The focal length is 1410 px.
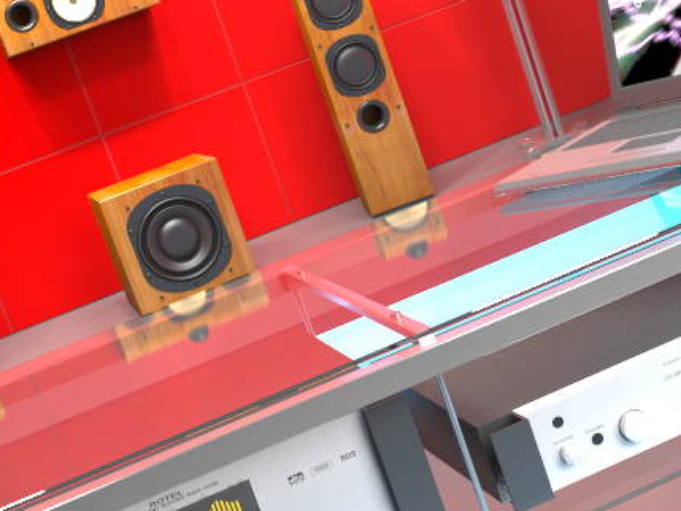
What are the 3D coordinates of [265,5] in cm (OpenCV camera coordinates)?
(-25, -83, 465)

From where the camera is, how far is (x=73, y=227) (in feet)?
14.9

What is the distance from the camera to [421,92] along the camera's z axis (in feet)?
15.8

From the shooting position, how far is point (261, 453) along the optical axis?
1.18m

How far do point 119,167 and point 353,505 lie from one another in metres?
3.48

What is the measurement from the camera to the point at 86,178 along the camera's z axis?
14.9 ft

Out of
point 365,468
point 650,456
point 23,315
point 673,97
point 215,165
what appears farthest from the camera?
point 23,315

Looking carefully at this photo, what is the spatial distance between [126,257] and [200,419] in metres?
2.91

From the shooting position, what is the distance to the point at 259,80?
4.67 m

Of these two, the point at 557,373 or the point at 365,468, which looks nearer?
the point at 365,468

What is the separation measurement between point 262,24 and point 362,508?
142 inches

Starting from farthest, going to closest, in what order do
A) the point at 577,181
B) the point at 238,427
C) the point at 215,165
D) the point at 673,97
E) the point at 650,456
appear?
the point at 215,165
the point at 673,97
the point at 577,181
the point at 650,456
the point at 238,427

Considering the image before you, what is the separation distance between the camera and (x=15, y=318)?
453 centimetres

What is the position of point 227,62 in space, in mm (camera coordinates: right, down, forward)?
(-373, -637, 4637)

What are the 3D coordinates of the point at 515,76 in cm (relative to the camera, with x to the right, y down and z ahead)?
(60, -62, 491)

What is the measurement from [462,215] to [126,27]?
3.15 m

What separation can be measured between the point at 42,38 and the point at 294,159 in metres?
0.96

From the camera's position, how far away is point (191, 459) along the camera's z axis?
44.2 inches

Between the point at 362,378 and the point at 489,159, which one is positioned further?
the point at 489,159

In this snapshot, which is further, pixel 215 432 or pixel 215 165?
pixel 215 165

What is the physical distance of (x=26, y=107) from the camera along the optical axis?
448 centimetres

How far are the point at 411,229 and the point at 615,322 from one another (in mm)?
284

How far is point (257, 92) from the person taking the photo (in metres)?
4.68
